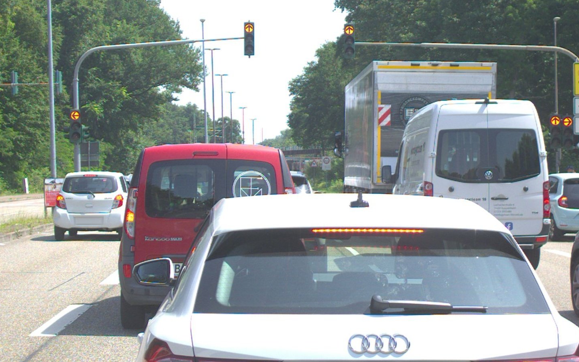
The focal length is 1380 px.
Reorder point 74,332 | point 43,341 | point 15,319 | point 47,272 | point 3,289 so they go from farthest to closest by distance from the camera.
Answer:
1. point 47,272
2. point 3,289
3. point 15,319
4. point 74,332
5. point 43,341

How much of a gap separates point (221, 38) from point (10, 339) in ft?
117

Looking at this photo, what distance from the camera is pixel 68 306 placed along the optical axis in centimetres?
1541

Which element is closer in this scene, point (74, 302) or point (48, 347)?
point (48, 347)

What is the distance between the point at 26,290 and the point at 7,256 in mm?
6883

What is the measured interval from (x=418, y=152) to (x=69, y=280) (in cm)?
746

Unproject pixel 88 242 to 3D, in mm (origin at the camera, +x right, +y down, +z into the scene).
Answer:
(-4163, 1272, 28599)

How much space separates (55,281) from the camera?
19.0 m

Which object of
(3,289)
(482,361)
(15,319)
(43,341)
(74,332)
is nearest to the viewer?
(482,361)

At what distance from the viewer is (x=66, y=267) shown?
21.5 m

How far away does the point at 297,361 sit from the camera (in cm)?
446

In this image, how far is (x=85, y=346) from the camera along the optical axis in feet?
39.1

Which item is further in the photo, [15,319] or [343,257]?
[15,319]

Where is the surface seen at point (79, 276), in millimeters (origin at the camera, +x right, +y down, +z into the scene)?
(-3028, 1368, 19903)

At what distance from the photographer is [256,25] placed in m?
47.3

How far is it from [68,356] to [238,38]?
36775 mm

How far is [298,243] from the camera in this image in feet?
15.9

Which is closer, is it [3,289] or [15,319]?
[15,319]

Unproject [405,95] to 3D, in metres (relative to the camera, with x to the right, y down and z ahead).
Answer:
(2.42, -1.77, 28.90)

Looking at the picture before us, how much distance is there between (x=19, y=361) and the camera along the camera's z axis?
433 inches

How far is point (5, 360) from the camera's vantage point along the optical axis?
10983mm

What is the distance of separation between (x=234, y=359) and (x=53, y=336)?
27.5 ft

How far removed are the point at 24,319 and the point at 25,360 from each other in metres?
3.08
